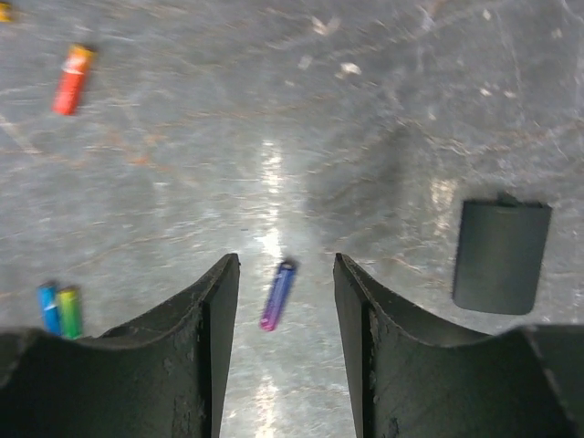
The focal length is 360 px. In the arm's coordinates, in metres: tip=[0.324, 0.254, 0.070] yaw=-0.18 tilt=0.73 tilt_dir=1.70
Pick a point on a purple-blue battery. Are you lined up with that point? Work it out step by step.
Purple-blue battery: at (286, 269)
Where the gripper would land if lowered vertically: (312, 233)
Error right in the image ≈ -0.014 m
Error up in the image ≈ -0.022 m
Image right, in the arm's axes = (cos(yaw), sin(yaw)) = (cos(-0.18), sin(-0.18)) = (0.984, -0.179)
Image up, in the arm's axes = (-sin(yaw), cos(yaw)) = (0.179, 0.984)
Move = error right × image right + error up × image up = -0.014 × (0.984, -0.179) + (-0.022) × (0.179, 0.984) = (-0.018, -0.019) m
Goal = tip + move = (0.324, 0.254) + (-0.018, -0.019) = (0.306, 0.235) m
Length of the move = √((-0.018)² + (-0.019)²) = 0.026 m
Lined up (within 0.02 m)? 0.026 ≥ 0.02, so no
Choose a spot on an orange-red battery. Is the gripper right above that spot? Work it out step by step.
Orange-red battery: at (78, 63)
Where the gripper would land if lowered vertically: (312, 233)
Error right in the image ≈ -0.135 m
Error up in the image ≈ 0.097 m
Image right, in the arm's axes = (cos(yaw), sin(yaw)) = (cos(-0.18), sin(-0.18)) = (0.984, -0.179)
Image up, in the arm's axes = (-sin(yaw), cos(yaw)) = (0.179, 0.984)
Move = error right × image right + error up × image up = -0.135 × (0.984, -0.179) + 0.097 × (0.179, 0.984) = (-0.115, 0.120) m
Goal = tip + move = (0.324, 0.254) + (-0.115, 0.120) = (0.209, 0.374) m
Length of the move = √((-0.115)² + 0.120²) = 0.166 m
Lined up (within 0.02 m)? 0.166 ≥ 0.02, so no
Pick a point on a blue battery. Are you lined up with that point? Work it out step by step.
Blue battery: at (47, 291)
Where the gripper would land if lowered vertically: (312, 233)
Error right in the image ≈ -0.192 m
Error up in the image ≈ -0.051 m
Image right, in the arm's axes = (cos(yaw), sin(yaw)) = (cos(-0.18), sin(-0.18)) = (0.984, -0.179)
Image up, in the arm's axes = (-sin(yaw), cos(yaw)) = (0.179, 0.984)
Move = error right × image right + error up × image up = -0.192 × (0.984, -0.179) + (-0.051) × (0.179, 0.984) = (-0.198, -0.016) m
Goal = tip + move = (0.324, 0.254) + (-0.198, -0.016) = (0.126, 0.238) m
Length of the move = √((-0.198)² + (-0.016)²) = 0.199 m
Lined up (within 0.02 m)? 0.199 ≥ 0.02, so no
